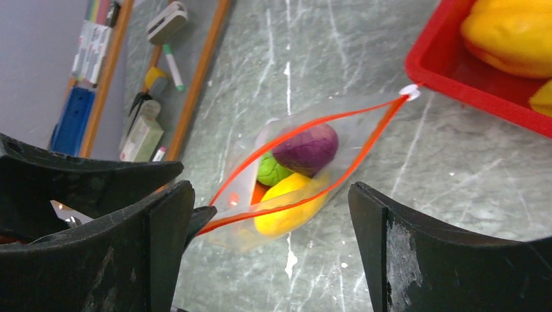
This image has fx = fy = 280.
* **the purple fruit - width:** 0.070 m
